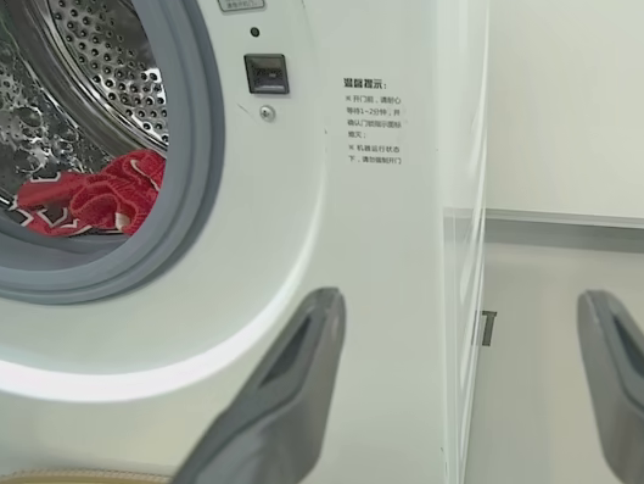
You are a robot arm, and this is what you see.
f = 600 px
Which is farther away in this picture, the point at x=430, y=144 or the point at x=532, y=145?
The point at x=532, y=145.
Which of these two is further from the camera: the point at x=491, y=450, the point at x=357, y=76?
The point at x=491, y=450.
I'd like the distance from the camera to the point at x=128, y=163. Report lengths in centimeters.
44.8 cm.
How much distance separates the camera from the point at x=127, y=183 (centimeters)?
43.8 cm.
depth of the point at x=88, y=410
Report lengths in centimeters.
44.6 cm.
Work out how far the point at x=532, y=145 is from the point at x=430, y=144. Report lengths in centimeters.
60.5 cm.
